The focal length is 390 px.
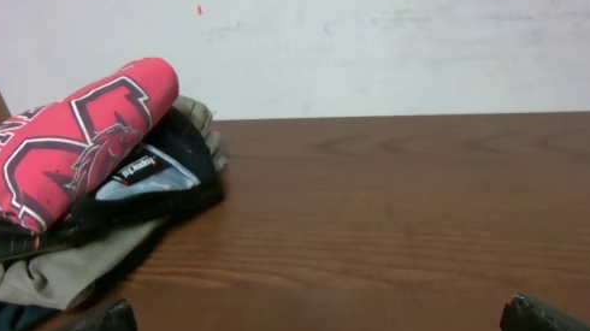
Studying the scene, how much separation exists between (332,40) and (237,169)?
0.229m

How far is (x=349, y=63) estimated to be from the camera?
571 mm

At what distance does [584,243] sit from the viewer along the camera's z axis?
0.329m

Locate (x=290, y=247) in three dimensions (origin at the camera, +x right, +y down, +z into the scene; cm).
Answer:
(-0.3, 7.6, 36.0)

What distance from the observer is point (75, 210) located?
0.311 meters

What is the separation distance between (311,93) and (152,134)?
0.912 feet

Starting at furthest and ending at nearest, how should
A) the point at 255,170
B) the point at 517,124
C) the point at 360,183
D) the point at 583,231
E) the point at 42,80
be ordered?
the point at 42,80, the point at 517,124, the point at 255,170, the point at 360,183, the point at 583,231

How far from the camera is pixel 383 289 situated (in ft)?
1.004

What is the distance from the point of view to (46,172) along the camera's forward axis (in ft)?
0.967

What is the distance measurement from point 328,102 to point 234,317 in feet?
1.265

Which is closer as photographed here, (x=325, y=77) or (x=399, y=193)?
(x=399, y=193)

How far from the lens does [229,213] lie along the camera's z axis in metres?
0.417

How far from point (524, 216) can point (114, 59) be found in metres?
0.596

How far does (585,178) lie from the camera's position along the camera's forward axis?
415 mm

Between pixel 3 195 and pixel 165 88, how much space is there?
0.156 meters

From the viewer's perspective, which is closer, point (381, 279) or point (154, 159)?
point (381, 279)

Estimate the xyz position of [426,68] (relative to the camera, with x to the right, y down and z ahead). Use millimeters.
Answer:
(191, -141, 559)

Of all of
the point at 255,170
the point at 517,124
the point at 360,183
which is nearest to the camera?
the point at 360,183

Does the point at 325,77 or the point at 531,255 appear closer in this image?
the point at 531,255

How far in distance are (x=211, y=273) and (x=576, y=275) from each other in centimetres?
30.4

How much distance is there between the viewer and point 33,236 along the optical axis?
0.982 ft

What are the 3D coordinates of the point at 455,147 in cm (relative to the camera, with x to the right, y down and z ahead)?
(21.0, -2.4, 50.0)

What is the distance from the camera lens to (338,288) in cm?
31.2
